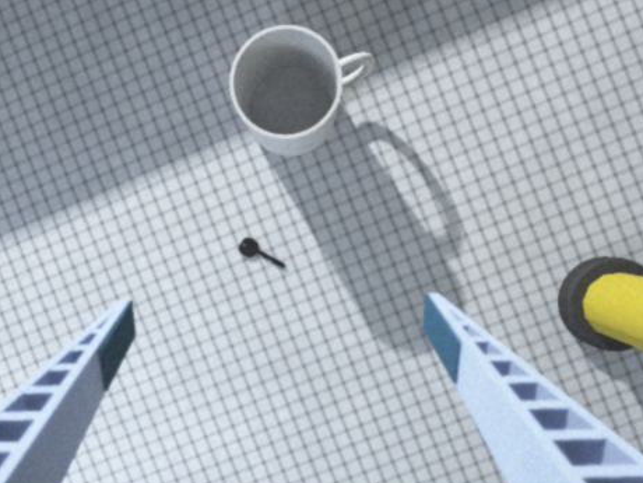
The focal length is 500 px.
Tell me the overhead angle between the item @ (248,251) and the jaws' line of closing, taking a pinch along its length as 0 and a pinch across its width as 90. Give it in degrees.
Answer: 29°
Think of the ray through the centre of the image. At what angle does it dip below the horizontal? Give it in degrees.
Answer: 88°
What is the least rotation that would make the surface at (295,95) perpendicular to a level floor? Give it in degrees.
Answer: 90°
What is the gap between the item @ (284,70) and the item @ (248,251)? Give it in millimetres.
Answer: 90 mm
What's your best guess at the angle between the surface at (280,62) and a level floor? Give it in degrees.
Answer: 89°
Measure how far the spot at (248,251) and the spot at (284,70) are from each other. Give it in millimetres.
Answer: 186 mm
